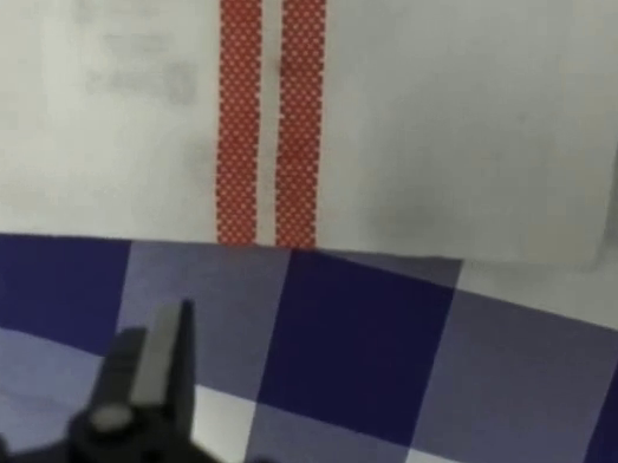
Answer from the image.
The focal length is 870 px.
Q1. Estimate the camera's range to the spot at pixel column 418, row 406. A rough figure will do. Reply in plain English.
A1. Measured from the camera, the spot at pixel column 418, row 406 is 223 mm away.

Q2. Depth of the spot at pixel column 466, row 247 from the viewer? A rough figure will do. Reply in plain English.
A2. The spot at pixel column 466, row 247 has a depth from the camera of 208 mm.

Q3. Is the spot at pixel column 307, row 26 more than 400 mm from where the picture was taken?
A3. no

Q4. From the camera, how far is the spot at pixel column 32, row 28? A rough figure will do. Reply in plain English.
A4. The spot at pixel column 32, row 28 appears at a camera distance of 212 mm.

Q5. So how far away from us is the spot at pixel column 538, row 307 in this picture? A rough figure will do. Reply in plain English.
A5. The camera's distance to the spot at pixel column 538, row 307 comes out to 211 mm.

